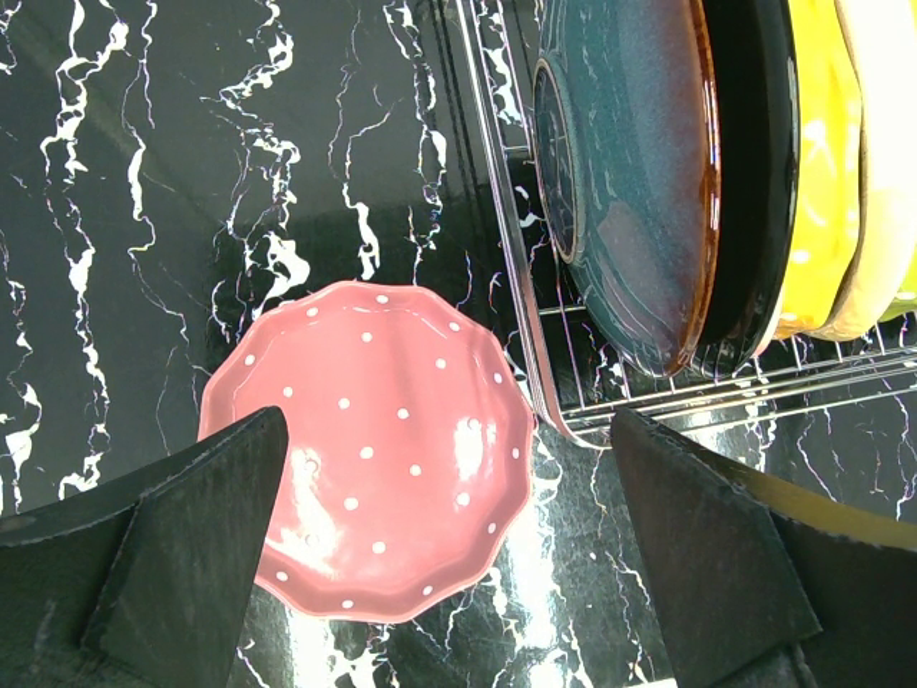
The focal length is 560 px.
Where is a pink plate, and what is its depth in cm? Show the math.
Location: (403, 493)
Edge pixels: (313, 295), (435, 600)
Size in pixels = √((435 − 313)² + (600 − 295)²) = 328 px
Physical size ≈ 19.3 cm
Distance from the camera = focal length × physical size ÷ size in pixels = 560 × 19.3 ÷ 328 = 33.0 cm
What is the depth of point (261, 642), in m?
0.33
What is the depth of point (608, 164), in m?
0.20
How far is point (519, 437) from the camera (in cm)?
33.8
